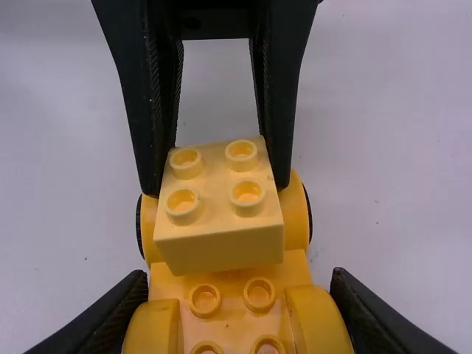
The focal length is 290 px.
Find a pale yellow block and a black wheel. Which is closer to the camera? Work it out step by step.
Pale yellow block: pixel (220, 252), depth ≈ 7.9 cm
Black wheel: pixel (310, 217), depth ≈ 10.5 cm
Compare the depths: 7.9 < 10.5
Closer: pale yellow block
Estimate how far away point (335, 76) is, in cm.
20.0
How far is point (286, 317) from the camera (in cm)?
8.2
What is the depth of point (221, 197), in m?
0.08
